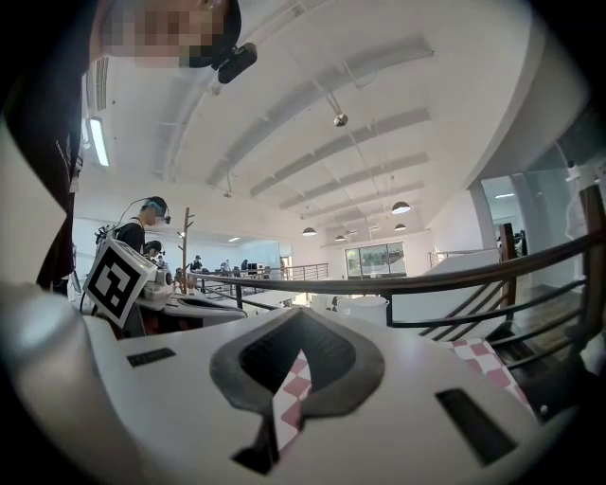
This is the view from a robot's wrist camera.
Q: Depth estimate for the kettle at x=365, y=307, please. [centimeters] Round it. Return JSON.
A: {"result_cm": 46}
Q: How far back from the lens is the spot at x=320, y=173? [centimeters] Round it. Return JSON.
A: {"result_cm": 424}
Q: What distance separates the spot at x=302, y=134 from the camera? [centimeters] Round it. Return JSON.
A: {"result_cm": 272}
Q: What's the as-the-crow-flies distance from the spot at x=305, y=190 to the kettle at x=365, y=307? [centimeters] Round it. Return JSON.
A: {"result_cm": 520}
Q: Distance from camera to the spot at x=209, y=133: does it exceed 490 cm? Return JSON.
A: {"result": false}
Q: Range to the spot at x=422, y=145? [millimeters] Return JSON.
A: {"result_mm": 2665}
